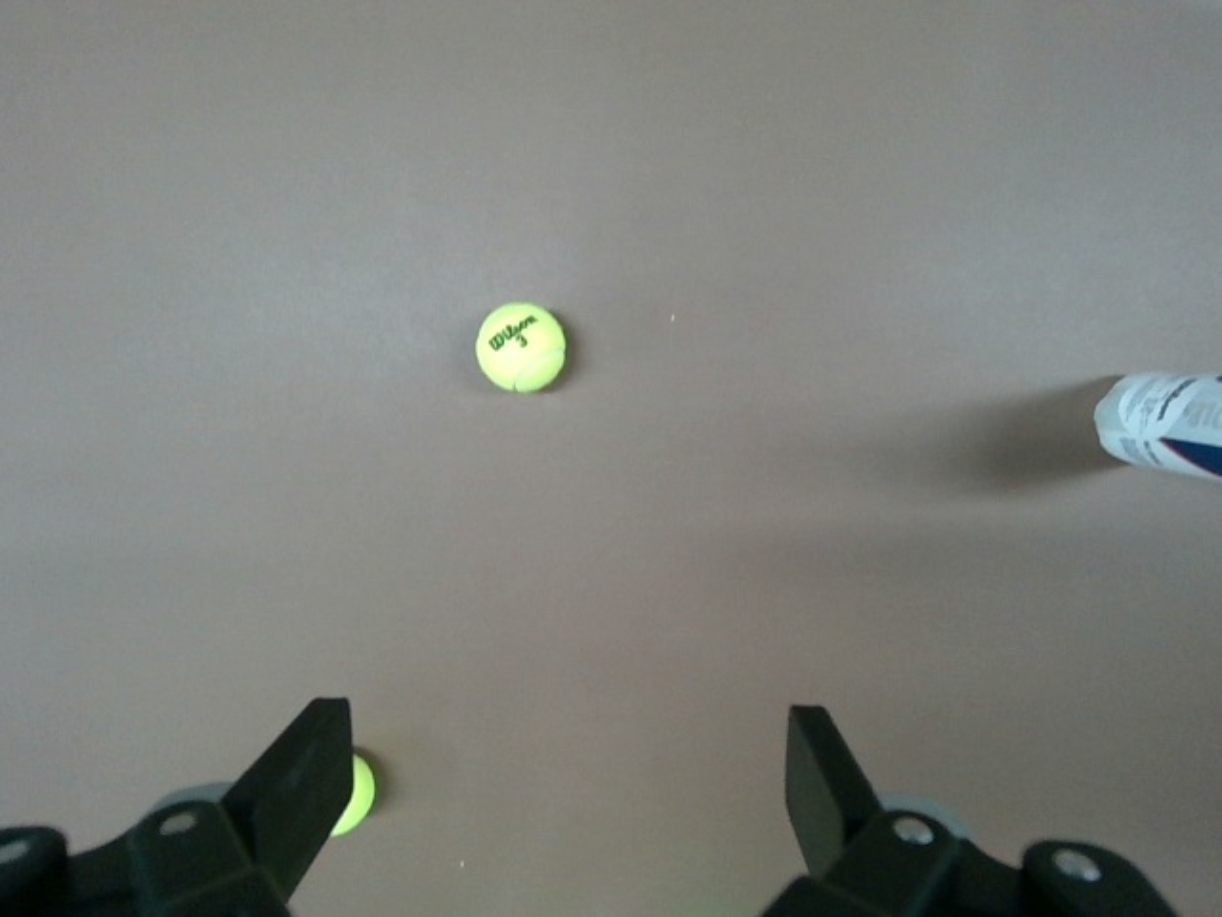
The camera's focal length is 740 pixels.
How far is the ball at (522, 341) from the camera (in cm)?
55.7
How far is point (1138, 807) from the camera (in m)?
0.647
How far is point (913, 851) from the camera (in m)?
0.100
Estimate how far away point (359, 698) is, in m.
0.665
